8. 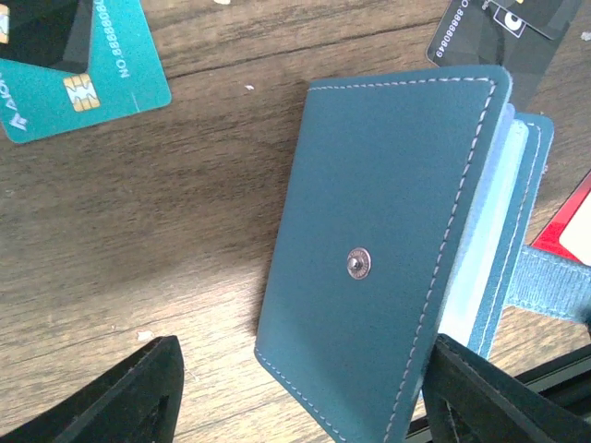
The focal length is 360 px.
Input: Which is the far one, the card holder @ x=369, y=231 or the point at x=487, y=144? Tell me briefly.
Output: the card holder @ x=369, y=231
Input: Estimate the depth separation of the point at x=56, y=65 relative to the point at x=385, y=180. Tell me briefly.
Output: It's 20 millimeters deeper.
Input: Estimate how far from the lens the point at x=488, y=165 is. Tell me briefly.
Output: 77 millimeters.
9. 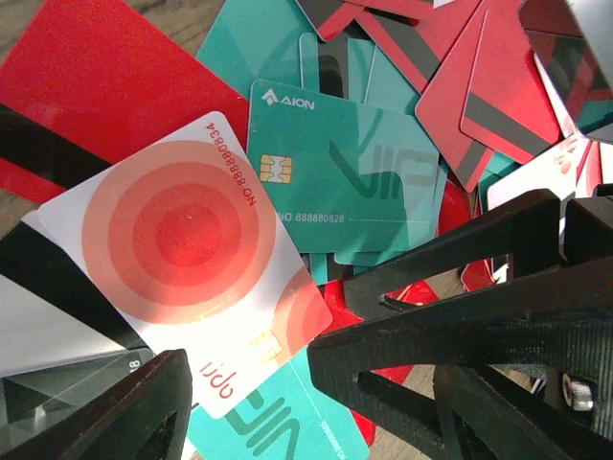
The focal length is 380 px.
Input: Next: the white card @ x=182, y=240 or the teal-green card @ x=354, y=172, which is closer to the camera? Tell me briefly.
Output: The white card, by the look of it.
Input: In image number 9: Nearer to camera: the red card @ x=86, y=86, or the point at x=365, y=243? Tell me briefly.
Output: Going with the red card @ x=86, y=86.
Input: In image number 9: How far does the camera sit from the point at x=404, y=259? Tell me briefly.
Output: It's about 132 millimeters away.
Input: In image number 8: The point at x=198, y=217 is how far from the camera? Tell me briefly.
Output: It's about 137 millimeters away.
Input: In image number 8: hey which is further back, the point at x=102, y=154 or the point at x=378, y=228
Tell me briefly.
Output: The point at x=102, y=154 is further.
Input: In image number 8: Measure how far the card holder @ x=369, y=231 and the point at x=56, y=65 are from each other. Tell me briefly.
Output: Roughly 113 millimeters in a straight line.
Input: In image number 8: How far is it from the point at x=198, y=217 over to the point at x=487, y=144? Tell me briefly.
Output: Approximately 100 millimeters.
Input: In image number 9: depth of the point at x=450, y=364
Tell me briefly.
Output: I'd say 84 millimeters.
